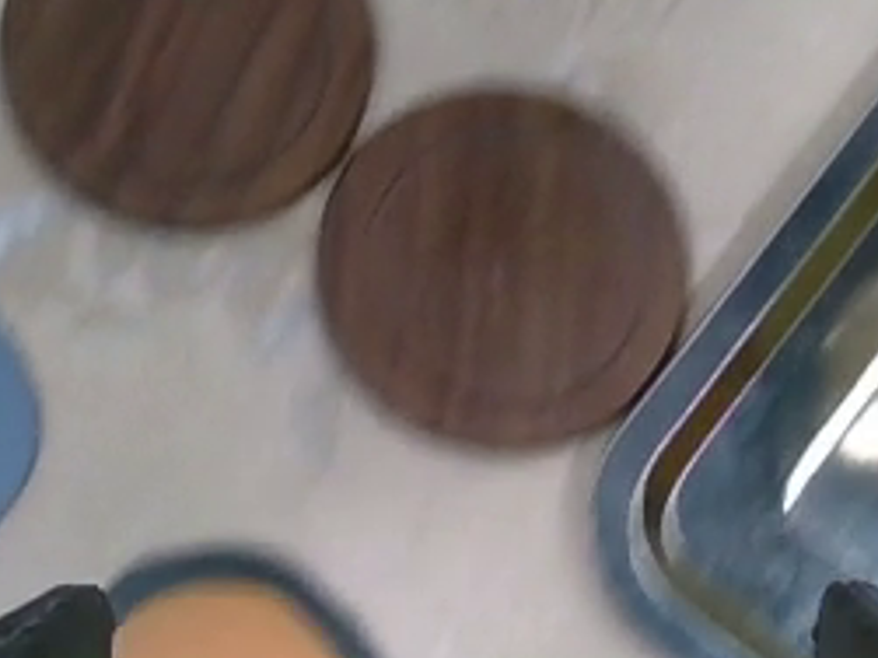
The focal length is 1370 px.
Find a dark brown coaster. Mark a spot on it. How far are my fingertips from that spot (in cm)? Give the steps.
Where the fingertips would meet: at (459, 616), depth ≈ 14.8 cm
Dark brown coaster: at (187, 43), depth ≈ 32.9 cm
Forward = object depth - fingertip depth = 32.9 - 14.8 = 18.1 cm
Right of the fingertips ≈ -7.6 cm
Down from the fingertips ≈ -10.8 cm
Total distance = √(forward² + right² + down²) = √(18.1² + (-7.6)² + (-10.8)²) = 22.4 cm
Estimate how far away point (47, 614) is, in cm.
13.1
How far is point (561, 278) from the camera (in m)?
0.331
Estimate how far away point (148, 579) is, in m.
0.326
